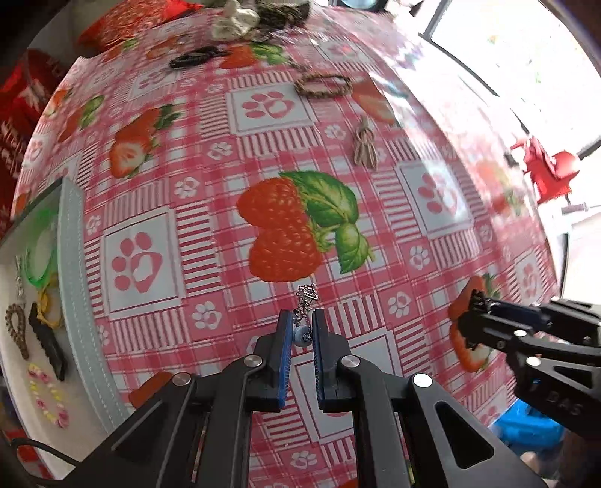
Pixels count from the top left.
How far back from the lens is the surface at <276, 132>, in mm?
173
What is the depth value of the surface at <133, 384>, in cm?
11.5
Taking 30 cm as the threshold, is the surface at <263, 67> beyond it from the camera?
No.
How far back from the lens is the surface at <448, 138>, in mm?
202
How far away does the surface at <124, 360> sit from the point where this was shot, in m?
0.119
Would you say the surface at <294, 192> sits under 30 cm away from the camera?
Yes.
